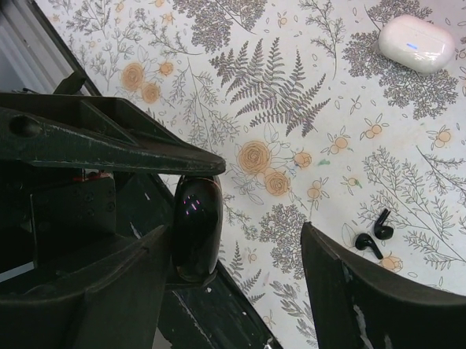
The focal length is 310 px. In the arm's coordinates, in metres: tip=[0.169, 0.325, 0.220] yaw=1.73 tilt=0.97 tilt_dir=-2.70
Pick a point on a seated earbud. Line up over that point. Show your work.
Seated earbud: pixel (383, 232)
Spot straight below the gripper: (236, 231)
Offset right in the picture ≈ 0.076 m
Offset up in the picture ≈ -0.013 m
Picture right, in the arm's axes = (cos(yaw), sin(yaw)) = (cos(1.73), sin(1.73)) = (-0.159, 0.987)
Picture up, in the arm's axes = (-sin(yaw), cos(yaw)) = (-0.987, -0.159)
Move = offset right × picture right + offset up × picture up = 0.076 × (-0.159, 0.987) + (-0.013) × (-0.987, -0.159) = (0.001, 0.077) m
Target = tip + move = (0.169, 0.325) + (0.001, 0.077) = (0.170, 0.402) m
Distance to move = √(0.001² + 0.077²) = 0.077 m
Lined up already (within 0.02 m)? 0.077 ≥ 0.02, so no
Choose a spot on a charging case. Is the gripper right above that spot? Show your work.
Charging case: pixel (413, 42)
Spot straight below the gripper: (236, 231)
Offset right in the picture ≈ 0.103 m
Offset up in the picture ≈ 0.163 m
Picture right, in the arm's axes = (cos(yaw), sin(yaw)) = (cos(1.73), sin(1.73)) = (-0.159, 0.987)
Picture up, in the arm's axes = (-sin(yaw), cos(yaw)) = (-0.987, -0.159)
Move = offset right × picture right + offset up × picture up = 0.103 × (-0.159, 0.987) + 0.163 × (-0.987, -0.159) = (-0.177, 0.076) m
Target = tip + move = (0.169, 0.325) + (-0.177, 0.076) = (-0.008, 0.401) m
Distance to move = √((-0.177)² + 0.076²) = 0.193 m
Lined up (within 0.02 m)? 0.193 ≥ 0.02, so no
